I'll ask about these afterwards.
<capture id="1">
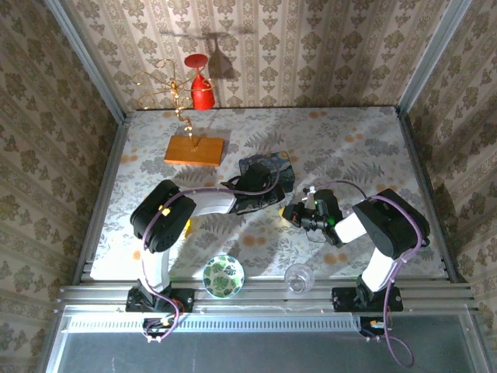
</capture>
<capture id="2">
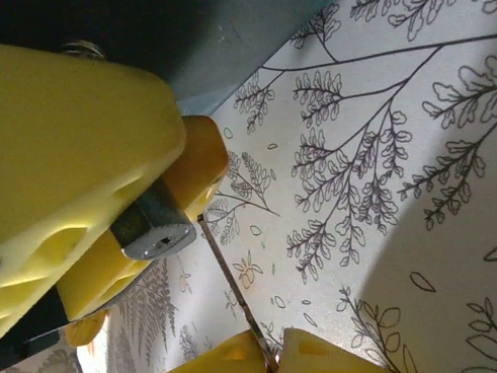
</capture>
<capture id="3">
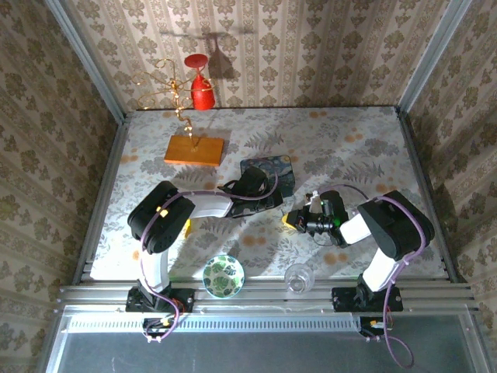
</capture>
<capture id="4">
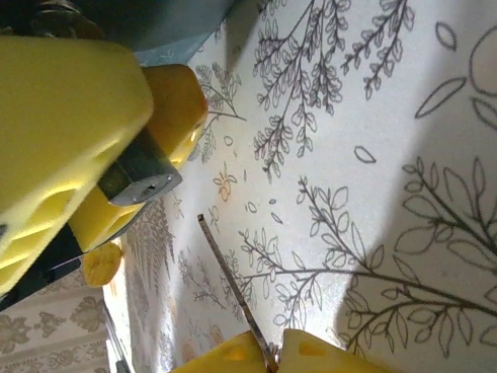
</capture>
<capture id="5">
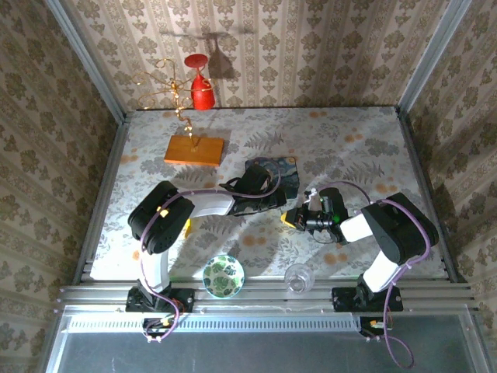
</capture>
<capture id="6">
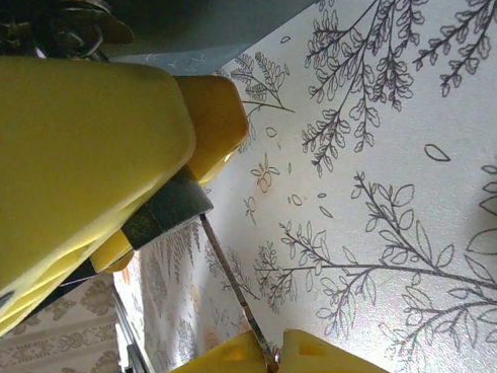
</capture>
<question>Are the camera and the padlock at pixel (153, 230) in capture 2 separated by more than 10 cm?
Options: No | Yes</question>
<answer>No</answer>
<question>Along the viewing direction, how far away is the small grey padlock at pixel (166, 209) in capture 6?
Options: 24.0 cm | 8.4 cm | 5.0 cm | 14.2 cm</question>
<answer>8.4 cm</answer>
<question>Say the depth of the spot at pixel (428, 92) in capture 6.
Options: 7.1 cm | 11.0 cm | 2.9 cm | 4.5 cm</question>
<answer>7.1 cm</answer>
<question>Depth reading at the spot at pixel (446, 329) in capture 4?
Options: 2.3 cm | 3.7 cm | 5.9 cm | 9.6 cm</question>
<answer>5.9 cm</answer>
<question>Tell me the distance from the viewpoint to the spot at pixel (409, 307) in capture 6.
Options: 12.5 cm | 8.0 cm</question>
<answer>8.0 cm</answer>
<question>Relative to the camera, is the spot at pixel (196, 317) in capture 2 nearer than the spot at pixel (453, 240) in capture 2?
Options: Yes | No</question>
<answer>No</answer>
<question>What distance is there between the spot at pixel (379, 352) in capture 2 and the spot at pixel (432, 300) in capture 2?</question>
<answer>1.9 cm</answer>
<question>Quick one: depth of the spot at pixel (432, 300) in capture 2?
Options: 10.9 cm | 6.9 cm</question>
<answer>6.9 cm</answer>
